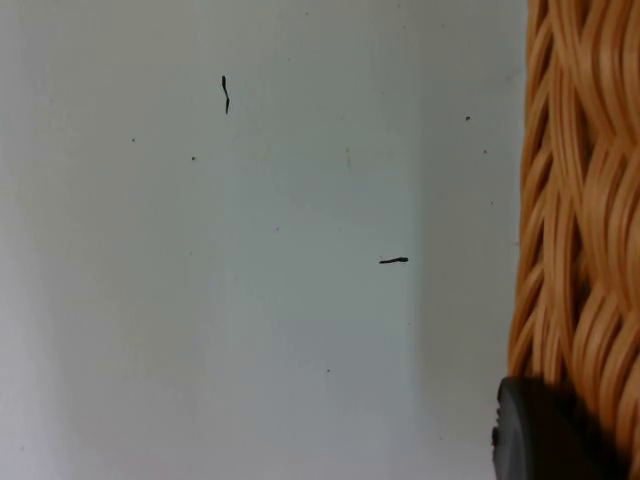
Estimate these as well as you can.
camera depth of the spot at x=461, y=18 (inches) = 10.0
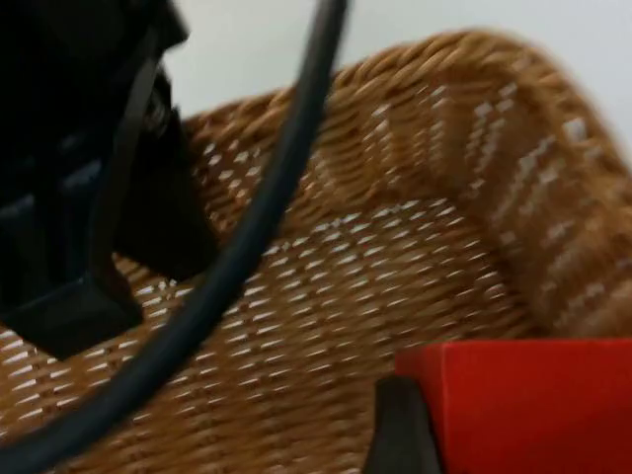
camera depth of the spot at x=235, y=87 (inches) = 16.9
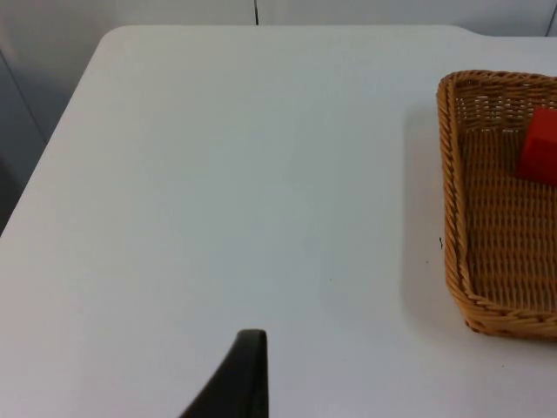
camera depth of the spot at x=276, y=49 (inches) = 28.3
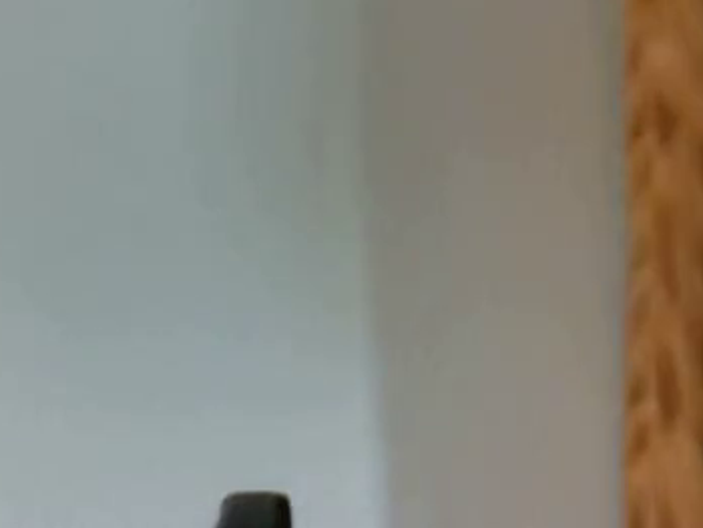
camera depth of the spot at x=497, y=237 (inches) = 8.6
